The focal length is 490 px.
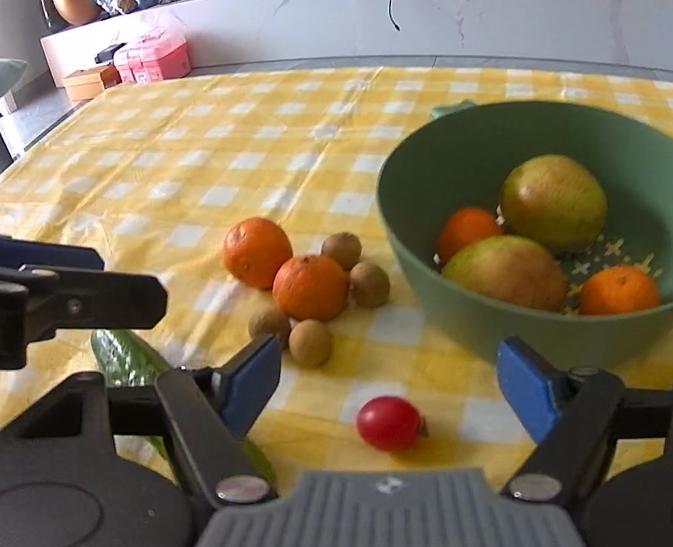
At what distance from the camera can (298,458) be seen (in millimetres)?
240

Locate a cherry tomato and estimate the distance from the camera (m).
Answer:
[390,420], 0.226 m

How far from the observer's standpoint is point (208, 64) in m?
1.951

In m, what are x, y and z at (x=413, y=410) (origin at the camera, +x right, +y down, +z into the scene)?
(0.035, 0.066, 0.231)

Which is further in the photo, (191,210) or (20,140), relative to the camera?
(20,140)

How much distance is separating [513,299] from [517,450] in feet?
0.243

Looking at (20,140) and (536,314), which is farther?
(20,140)

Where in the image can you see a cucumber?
(129,357)

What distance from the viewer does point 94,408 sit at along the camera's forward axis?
7.7 cm

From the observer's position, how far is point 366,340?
0.288m

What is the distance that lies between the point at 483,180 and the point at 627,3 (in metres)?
1.518

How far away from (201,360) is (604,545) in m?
0.278

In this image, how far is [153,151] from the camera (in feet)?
1.701

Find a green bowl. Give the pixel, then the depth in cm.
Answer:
(637,150), 27.5 cm

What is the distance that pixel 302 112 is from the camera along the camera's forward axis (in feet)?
1.726

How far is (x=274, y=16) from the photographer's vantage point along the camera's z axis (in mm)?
1714

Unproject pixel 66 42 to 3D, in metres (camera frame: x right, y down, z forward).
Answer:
(-1.423, -1.126, 2.088)

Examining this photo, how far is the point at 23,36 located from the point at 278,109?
8.385ft

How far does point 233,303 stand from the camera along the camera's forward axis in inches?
12.92

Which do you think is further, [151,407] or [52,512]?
[151,407]
